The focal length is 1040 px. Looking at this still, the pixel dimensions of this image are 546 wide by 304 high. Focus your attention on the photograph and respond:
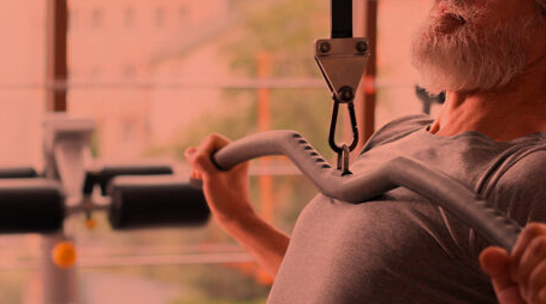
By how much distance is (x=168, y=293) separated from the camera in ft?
23.2

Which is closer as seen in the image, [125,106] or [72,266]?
[72,266]

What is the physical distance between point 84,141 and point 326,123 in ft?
12.3

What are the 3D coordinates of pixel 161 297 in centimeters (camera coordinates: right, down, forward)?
(-77, 101, 722)

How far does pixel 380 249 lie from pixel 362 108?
2257mm

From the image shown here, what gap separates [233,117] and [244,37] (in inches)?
20.7

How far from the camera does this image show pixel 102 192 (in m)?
2.27

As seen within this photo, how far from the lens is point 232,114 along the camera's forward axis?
6.58m

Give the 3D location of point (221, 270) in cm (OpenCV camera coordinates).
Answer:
(-37, 86, 751)

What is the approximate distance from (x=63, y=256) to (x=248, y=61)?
4.89 metres

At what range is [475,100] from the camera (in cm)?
114

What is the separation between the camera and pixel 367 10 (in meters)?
3.17

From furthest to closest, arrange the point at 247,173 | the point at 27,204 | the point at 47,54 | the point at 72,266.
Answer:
1. the point at 47,54
2. the point at 72,266
3. the point at 27,204
4. the point at 247,173

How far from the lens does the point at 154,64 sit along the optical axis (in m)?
6.86

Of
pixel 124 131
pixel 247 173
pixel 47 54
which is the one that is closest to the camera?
pixel 247 173

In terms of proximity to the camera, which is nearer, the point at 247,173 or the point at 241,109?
the point at 247,173

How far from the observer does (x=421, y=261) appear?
1025 mm

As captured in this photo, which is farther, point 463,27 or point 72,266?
point 72,266

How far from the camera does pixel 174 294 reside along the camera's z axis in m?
6.90

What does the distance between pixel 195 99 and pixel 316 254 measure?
17.5ft

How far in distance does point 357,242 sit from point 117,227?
1118 mm

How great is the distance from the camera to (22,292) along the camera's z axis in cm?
750

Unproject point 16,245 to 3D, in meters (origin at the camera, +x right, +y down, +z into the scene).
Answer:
(-1.43, 0.52, 5.78)
